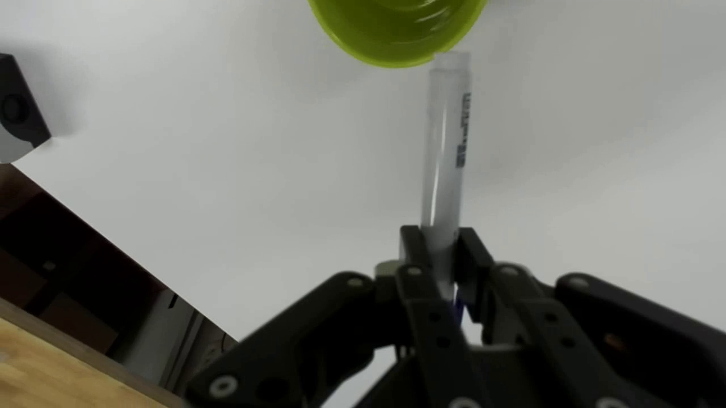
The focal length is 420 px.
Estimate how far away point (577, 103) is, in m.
0.307
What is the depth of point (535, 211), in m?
0.373
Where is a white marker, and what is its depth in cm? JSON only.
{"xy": [450, 75], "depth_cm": 13.7}
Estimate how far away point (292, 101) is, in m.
0.340
